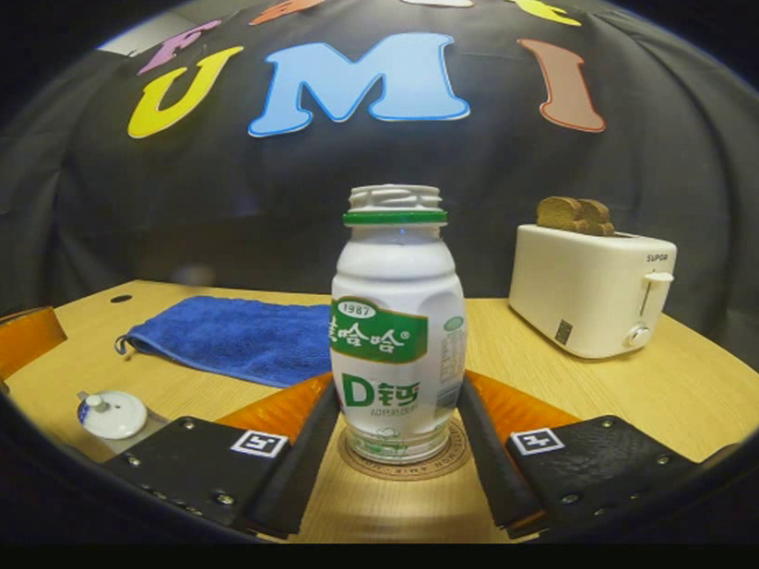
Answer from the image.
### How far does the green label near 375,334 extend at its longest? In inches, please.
1.5 in.

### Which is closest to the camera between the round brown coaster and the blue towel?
The round brown coaster.

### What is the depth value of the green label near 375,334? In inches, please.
3.9 in.

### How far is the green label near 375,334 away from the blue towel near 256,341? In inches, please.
9.2 in.

